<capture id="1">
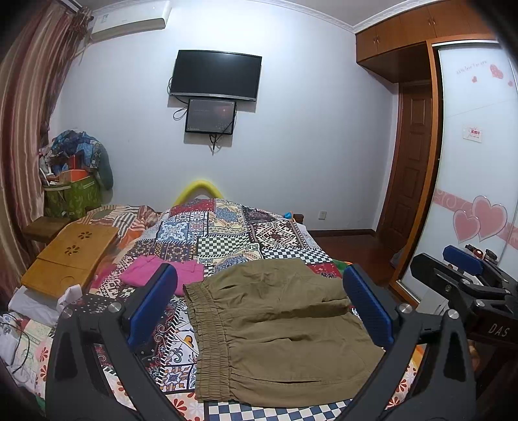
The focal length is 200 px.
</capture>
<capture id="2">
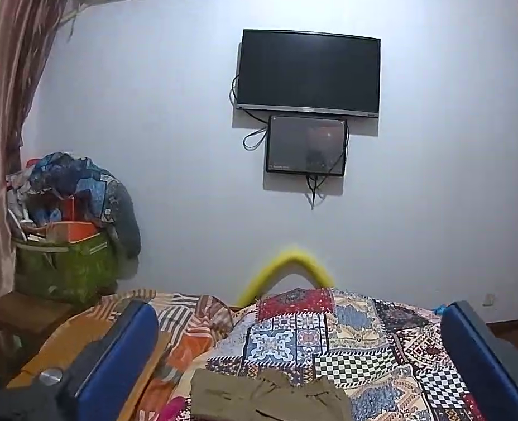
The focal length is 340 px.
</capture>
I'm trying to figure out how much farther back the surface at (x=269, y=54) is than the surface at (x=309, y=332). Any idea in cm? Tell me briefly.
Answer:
About 73.3 cm.
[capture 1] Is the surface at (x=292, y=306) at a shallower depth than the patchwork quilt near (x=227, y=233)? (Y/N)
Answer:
Y
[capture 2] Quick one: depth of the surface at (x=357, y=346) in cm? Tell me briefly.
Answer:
Close to 84.0 cm.
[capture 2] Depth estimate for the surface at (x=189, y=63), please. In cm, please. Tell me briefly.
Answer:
It's roughly 173.9 cm from the lens.
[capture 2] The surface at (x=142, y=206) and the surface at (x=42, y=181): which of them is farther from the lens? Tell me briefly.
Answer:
The surface at (x=142, y=206) is farther.
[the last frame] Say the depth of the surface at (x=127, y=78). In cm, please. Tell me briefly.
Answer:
Somewhere near 177.4 cm.
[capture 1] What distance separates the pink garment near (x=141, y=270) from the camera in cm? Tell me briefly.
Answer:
50.0 cm or so.
